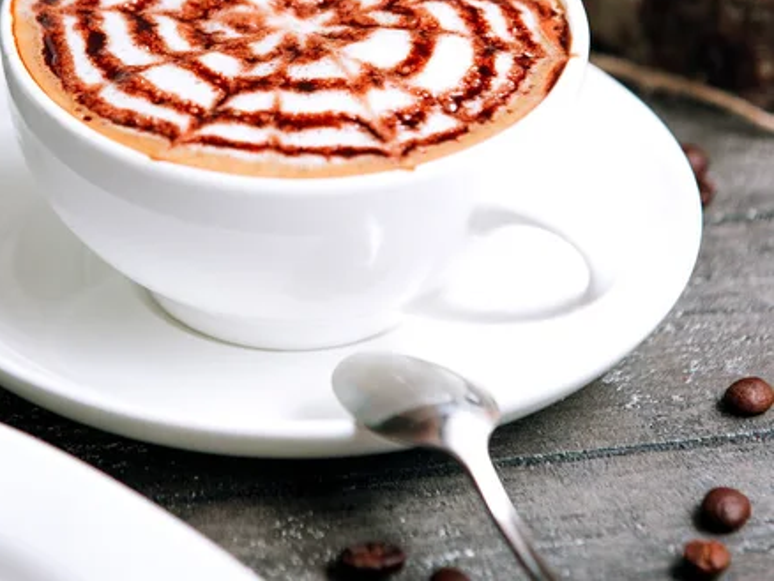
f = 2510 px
(1) How long is the coffee bean at [368, 560] at its longest point?
Solution: 0.013 meters.
(2) If I'm looking through this camera, how far away is the white saucer at [230, 391]?
Solution: 0.439 meters.
